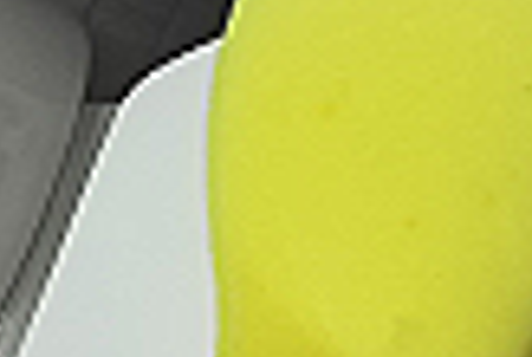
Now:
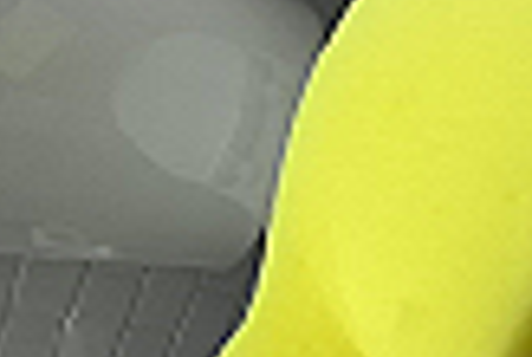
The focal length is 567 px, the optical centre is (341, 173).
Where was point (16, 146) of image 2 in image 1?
out of view
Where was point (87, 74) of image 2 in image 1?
out of view
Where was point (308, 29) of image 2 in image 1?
[70, 52]
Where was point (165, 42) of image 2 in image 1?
out of view
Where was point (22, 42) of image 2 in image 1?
out of view
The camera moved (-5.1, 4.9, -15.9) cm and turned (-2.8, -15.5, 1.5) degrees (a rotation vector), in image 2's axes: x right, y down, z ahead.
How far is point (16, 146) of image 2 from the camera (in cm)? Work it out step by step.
Same point in image 1: out of view, so can't triangulate
Depth by eye: about 50.8 cm
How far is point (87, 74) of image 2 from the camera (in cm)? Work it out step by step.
Same point in image 1: out of view, so can't triangulate
Depth by eye: about 51.7 cm
